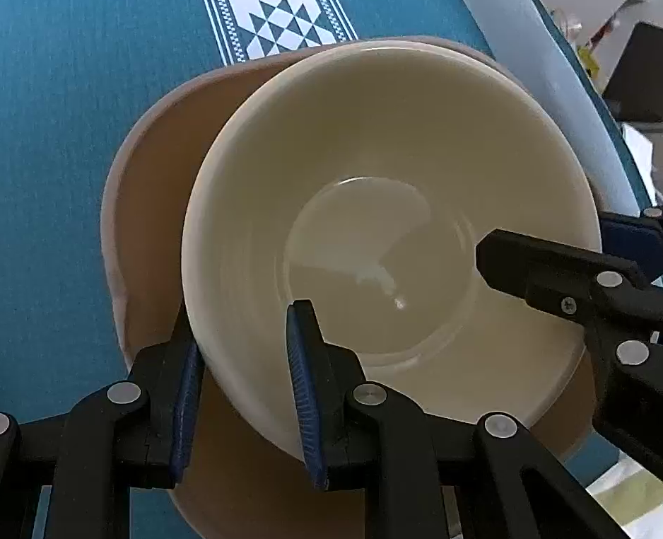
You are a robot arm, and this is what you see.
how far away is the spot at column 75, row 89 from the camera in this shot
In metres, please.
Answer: roughly 0.190 m
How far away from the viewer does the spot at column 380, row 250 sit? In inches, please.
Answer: roughly 6.0 in
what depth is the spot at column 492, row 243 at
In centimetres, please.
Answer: roughly 13.5 cm
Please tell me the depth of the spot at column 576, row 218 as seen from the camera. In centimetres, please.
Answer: roughly 12.5 cm
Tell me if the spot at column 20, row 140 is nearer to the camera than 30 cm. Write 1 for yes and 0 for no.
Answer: 1
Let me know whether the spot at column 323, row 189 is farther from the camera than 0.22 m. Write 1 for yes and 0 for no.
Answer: 0
